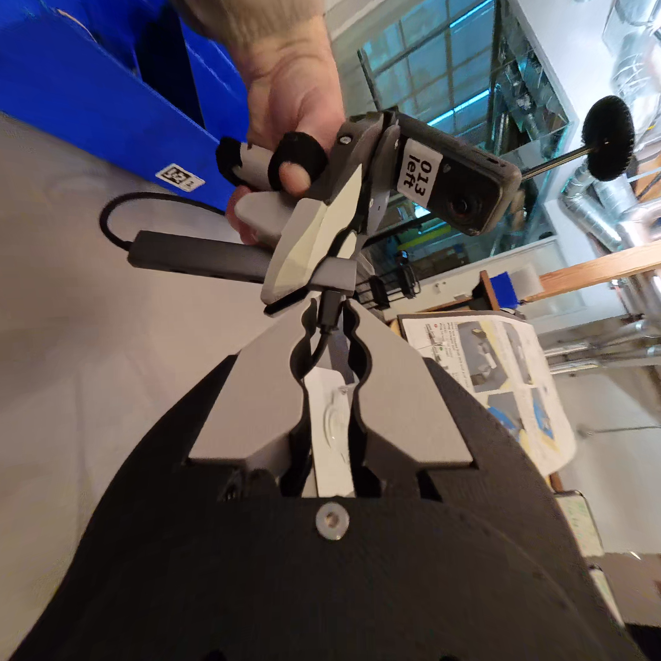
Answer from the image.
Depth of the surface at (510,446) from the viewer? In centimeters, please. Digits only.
6.7
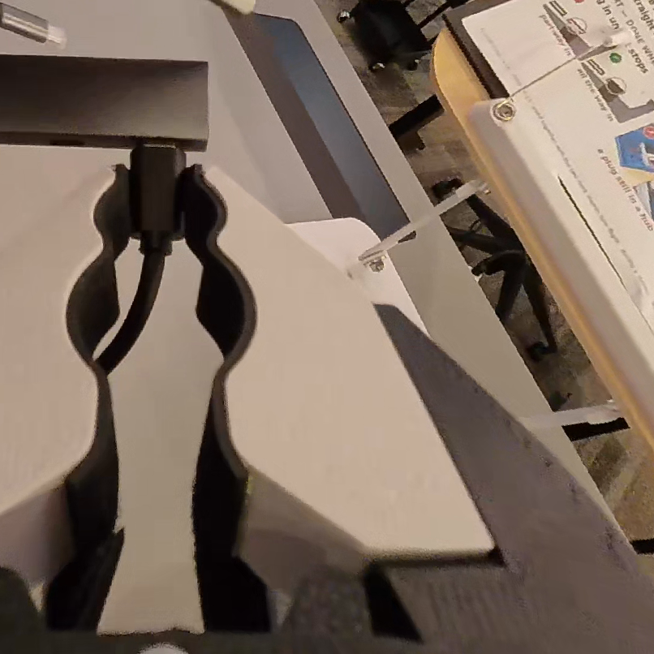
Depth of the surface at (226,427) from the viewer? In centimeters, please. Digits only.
7.7
